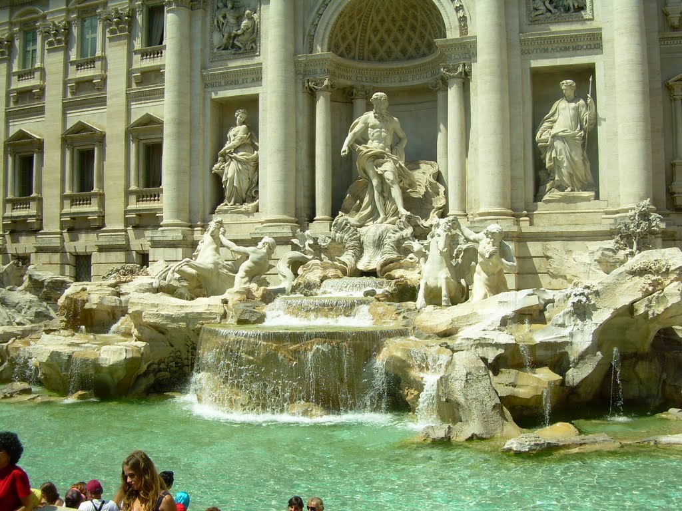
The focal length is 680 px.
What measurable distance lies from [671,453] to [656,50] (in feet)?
35.2

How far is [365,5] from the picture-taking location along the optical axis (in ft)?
58.9

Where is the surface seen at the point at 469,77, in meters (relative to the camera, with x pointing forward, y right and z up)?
(16.45, 3.12, 4.32)

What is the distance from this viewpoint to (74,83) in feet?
70.7

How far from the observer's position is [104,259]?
66.9ft

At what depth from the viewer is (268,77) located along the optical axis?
17828 millimetres

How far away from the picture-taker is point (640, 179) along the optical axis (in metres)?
14.8

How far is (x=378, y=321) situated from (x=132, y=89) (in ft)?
40.7

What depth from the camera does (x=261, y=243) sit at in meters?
15.5

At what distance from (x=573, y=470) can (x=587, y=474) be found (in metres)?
0.18

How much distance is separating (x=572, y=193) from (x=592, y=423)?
7122 mm

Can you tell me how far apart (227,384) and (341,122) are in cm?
986

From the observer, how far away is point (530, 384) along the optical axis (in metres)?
9.71

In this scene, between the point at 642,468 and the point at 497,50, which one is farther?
the point at 497,50

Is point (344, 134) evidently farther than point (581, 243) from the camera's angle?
Yes

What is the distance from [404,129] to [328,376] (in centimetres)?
1006

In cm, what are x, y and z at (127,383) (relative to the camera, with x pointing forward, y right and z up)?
(1256, -395, -237)

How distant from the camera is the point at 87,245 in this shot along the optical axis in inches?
827

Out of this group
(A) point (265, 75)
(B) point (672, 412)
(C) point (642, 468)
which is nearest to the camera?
(C) point (642, 468)

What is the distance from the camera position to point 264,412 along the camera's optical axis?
36.1ft

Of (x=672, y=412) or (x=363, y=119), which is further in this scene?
(x=363, y=119)

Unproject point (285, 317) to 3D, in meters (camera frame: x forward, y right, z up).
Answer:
(12.86, -1.05, -1.18)

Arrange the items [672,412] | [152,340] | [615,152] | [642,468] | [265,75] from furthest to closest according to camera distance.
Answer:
[265,75] > [615,152] > [152,340] > [672,412] > [642,468]
